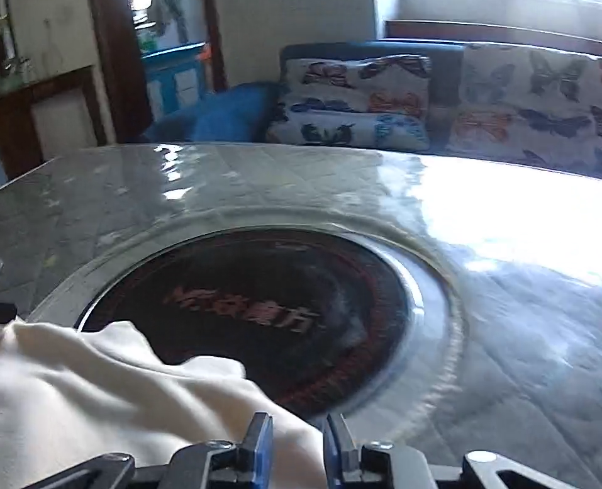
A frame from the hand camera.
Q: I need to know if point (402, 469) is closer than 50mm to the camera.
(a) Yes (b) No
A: (b) No
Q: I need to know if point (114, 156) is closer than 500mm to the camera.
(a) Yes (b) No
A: (b) No
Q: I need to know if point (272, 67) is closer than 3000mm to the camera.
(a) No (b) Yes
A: (b) Yes
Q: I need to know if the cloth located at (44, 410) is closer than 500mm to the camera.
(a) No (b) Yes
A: (b) Yes
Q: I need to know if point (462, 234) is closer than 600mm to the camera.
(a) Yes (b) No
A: (a) Yes
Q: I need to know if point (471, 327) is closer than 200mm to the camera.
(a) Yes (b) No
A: (b) No
